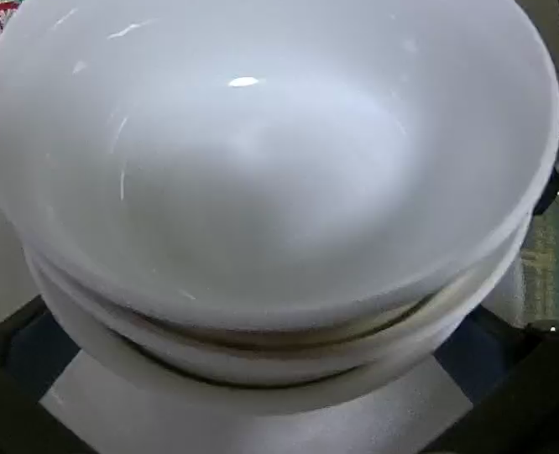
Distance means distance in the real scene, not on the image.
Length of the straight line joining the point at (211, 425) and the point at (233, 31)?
4.8 inches
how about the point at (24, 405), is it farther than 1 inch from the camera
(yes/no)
yes
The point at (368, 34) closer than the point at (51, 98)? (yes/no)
no
